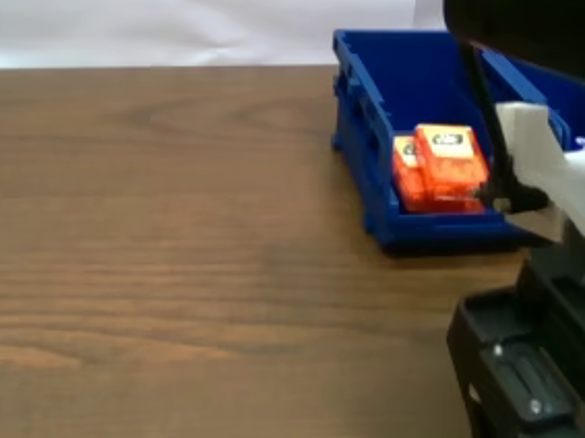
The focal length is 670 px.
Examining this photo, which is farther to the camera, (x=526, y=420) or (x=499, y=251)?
(x=499, y=251)

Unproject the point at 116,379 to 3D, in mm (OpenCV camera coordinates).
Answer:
(-81, 73, 311)

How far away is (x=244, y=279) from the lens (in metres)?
0.372

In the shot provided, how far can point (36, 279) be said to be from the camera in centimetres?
36.1

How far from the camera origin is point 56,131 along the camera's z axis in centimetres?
49.4

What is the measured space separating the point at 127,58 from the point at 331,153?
0.725ft

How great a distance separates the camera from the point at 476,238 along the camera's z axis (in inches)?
15.39

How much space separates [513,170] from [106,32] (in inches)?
16.72

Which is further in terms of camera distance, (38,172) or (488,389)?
(38,172)

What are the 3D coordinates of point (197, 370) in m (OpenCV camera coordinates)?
(-0.045, 0.071, 0.318)

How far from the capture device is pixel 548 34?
0.509 feet

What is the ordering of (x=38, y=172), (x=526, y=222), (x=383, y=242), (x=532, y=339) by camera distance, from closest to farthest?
(x=532, y=339)
(x=526, y=222)
(x=383, y=242)
(x=38, y=172)

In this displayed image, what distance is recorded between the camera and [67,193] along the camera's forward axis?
1.406ft

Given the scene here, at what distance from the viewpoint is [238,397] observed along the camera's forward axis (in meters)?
0.307

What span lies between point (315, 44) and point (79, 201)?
271 mm

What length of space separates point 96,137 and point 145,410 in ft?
0.825

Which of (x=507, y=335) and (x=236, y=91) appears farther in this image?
(x=236, y=91)

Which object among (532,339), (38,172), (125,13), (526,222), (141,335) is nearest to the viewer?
(532,339)

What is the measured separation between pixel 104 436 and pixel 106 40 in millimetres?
386

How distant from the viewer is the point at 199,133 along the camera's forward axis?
1.648ft

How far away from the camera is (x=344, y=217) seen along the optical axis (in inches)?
16.69

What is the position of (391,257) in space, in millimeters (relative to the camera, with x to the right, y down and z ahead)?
(57, 22, 395)

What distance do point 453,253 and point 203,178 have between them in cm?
17.0
